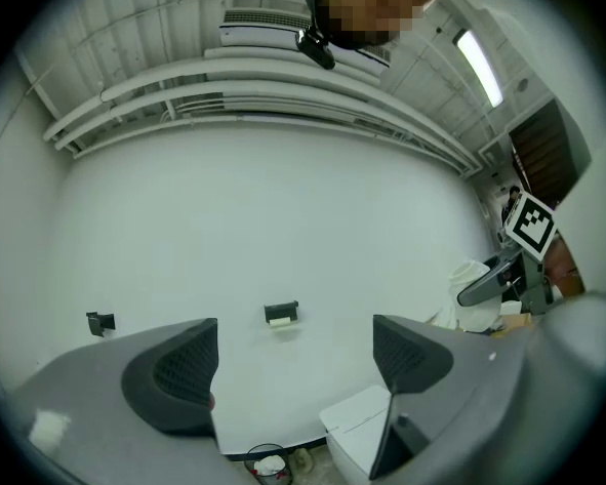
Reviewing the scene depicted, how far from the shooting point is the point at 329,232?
1.007 metres

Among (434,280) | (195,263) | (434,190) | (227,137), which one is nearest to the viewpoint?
(195,263)

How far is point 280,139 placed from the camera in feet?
3.644

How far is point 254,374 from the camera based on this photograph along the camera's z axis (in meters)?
0.676

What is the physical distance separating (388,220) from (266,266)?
102.4 centimetres

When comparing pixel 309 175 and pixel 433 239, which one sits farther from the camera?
pixel 433 239

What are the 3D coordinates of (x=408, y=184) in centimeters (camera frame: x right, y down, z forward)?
(114.1, -63.1, 143.6)

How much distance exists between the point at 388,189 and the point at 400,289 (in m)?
0.892

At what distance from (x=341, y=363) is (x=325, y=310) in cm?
38.1

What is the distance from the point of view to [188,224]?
2.549 ft

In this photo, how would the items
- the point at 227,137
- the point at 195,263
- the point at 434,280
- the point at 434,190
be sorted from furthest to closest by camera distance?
the point at 434,190 → the point at 434,280 → the point at 227,137 → the point at 195,263

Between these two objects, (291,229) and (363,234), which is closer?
(291,229)

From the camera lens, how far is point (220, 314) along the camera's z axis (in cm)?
71.7

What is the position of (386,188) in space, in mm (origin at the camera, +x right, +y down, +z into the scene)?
(766, -501, 1293)

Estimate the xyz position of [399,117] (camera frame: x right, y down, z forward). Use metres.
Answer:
(0.983, -1.268, 1.172)

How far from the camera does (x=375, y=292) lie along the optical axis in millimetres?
996

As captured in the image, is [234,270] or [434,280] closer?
[234,270]

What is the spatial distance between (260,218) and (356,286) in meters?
0.742

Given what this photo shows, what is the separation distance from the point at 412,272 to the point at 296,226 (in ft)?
3.429

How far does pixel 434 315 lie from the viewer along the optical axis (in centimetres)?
112.0

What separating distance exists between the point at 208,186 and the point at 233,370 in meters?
1.105

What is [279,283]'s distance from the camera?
84.0 centimetres

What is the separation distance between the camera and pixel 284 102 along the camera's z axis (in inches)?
39.95
